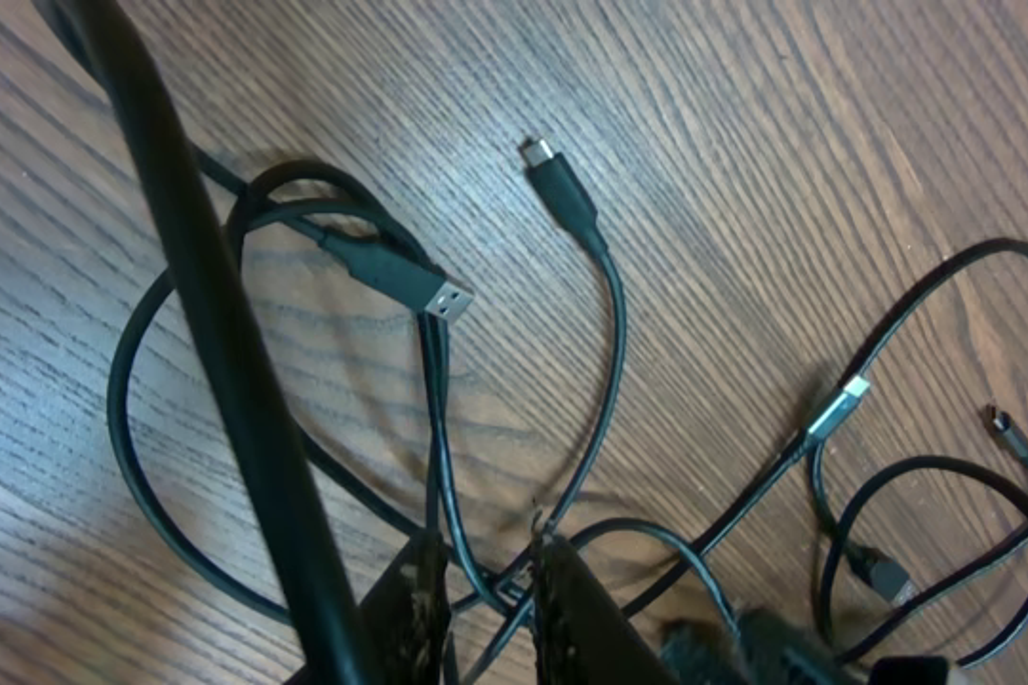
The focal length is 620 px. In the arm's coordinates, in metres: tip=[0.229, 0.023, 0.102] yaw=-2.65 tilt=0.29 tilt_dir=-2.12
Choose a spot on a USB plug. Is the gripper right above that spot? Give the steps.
USB plug: pixel (440, 301)
Spot straight below the gripper: (409, 342)
Offset right in the image ~ 0.010 m
Offset up in the image ~ 0.014 m
Image right, in the arm's axes = (cos(yaw), sin(yaw)) = (cos(-2.65), sin(-2.65)) = (-0.882, -0.472)
Image up, in the arm's axes = (-sin(yaw), cos(yaw)) = (0.472, -0.882)
Move = offset right * image right + offset up * image up = 0.010 * (-0.882, -0.472) + 0.014 * (0.472, -0.882) = (-0.002, -0.017) m
Goal = tip + move = (0.229, 0.023) + (-0.002, -0.017) = (0.227, 0.006) m
Distance to move = sqrt((-0.002)**2 + (-0.017)**2) = 0.017 m
Lined up (within 0.02 m)? 0.017 < 0.02, so yes
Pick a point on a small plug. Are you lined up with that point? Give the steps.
Small plug: pixel (543, 156)
Spot straight below the gripper: (409, 342)
Offset right in the image ~ 0.042 m
Offset up in the image ~ 0.058 m
Image right, in the arm's axes = (cos(yaw), sin(yaw)) = (cos(-2.65), sin(-2.65)) = (-0.882, -0.472)
Image up, in the arm's axes = (-sin(yaw), cos(yaw)) = (0.472, -0.882)
Move = offset right * image right + offset up * image up = 0.042 * (-0.882, -0.472) + 0.058 * (0.472, -0.882) = (-0.010, -0.071) m
Goal = tip + move = (0.229, 0.023) + (-0.010, -0.071) = (0.219, -0.048) m
Distance to move = sqrt((-0.010)**2 + (-0.071)**2) = 0.072 m
Lined up (within 0.02 m)? 0.072 >= 0.02, so no
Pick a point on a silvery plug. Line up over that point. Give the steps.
Silvery plug: pixel (840, 404)
Spot straight below the gripper: (409, 342)
Offset right in the image ~ 0.172 m
Offset up in the image ~ -0.037 m
Image right, in the arm's axes = (cos(yaw), sin(yaw)) = (cos(-2.65), sin(-2.65)) = (-0.882, -0.472)
Image up, in the arm's axes = (-sin(yaw), cos(yaw)) = (0.472, -0.882)
Move = offset right * image right + offset up * image up = 0.172 * (-0.882, -0.472) + (-0.037) * (0.472, -0.882) = (-0.169, -0.049) m
Goal = tip + move = (0.229, 0.023) + (-0.169, -0.049) = (0.060, -0.026) m
Distance to move = sqrt((-0.169)**2 + (-0.049)**2) = 0.176 m
Lined up before moving (within 0.02 m)? 0.176 >= 0.02, so no
